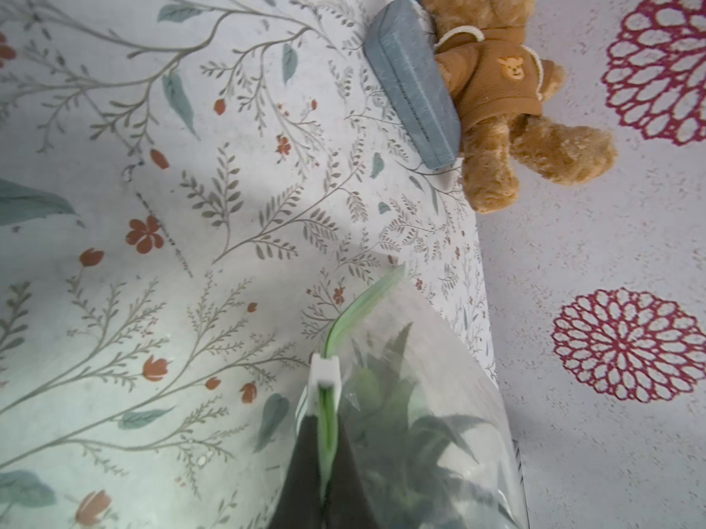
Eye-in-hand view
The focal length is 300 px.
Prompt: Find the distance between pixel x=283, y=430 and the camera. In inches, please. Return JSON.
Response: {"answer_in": 7}

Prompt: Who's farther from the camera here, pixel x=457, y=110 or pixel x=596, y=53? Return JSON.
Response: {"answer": "pixel x=596, y=53"}

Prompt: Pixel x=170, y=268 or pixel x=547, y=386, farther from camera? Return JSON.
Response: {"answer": "pixel x=547, y=386"}

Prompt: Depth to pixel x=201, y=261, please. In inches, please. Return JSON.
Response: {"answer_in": 6}

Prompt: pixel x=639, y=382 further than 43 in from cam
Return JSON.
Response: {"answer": false}

